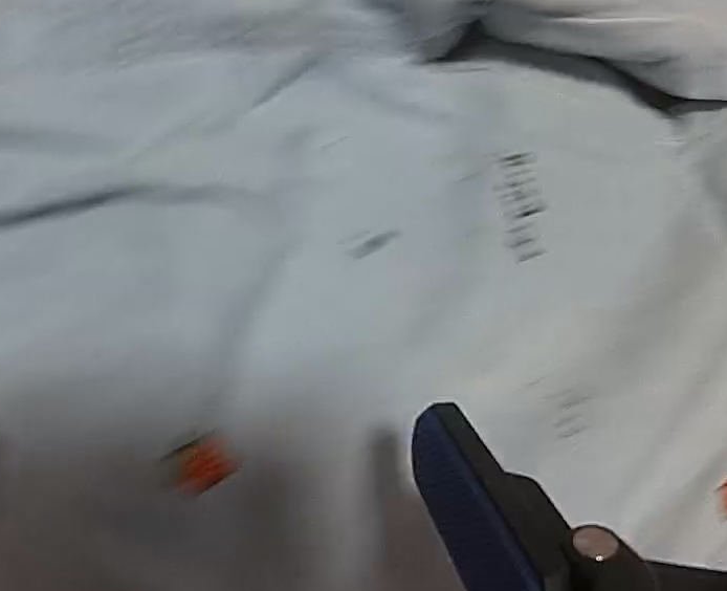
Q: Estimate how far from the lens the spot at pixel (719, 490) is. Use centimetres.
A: 14.9 cm
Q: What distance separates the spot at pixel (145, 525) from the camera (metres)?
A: 0.118 m
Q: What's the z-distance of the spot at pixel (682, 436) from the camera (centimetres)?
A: 15.3 cm
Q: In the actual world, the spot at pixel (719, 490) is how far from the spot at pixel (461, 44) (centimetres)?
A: 15.6 cm
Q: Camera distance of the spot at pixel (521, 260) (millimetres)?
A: 168 mm
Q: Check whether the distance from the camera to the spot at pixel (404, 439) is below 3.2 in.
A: No
